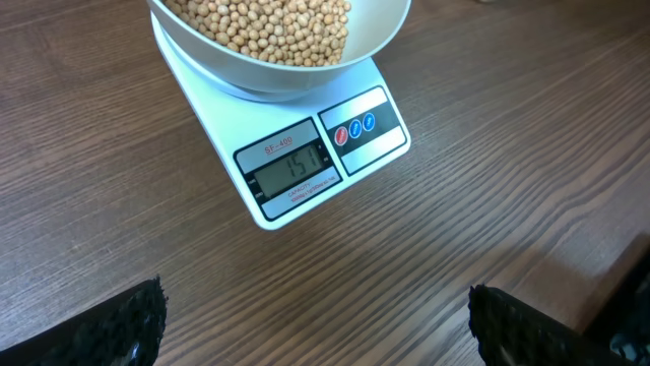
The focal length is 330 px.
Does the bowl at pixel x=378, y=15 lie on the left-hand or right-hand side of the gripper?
Right.

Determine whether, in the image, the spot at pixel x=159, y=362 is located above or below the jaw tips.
Below.

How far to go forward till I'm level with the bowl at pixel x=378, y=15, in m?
0.181 m.

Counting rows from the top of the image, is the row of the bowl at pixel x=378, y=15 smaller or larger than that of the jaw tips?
Smaller.

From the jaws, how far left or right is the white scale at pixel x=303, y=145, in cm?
1.7 cm to the left.

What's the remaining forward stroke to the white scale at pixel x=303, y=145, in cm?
16.5 cm.

